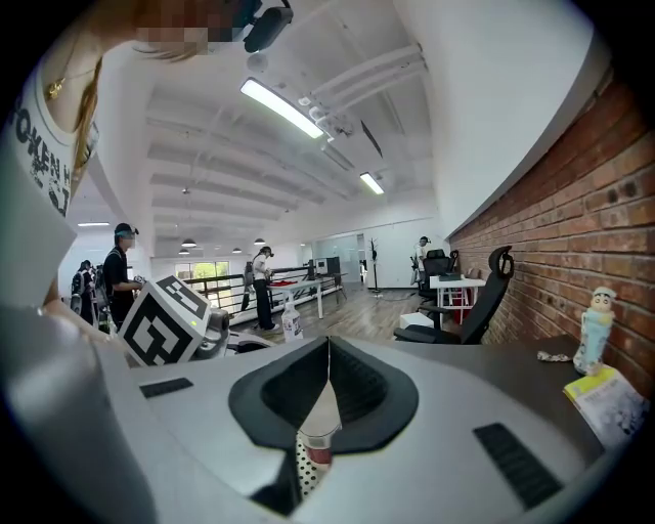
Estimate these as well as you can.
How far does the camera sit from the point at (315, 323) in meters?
2.78
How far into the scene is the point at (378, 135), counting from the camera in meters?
2.27
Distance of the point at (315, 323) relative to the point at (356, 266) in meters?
3.01
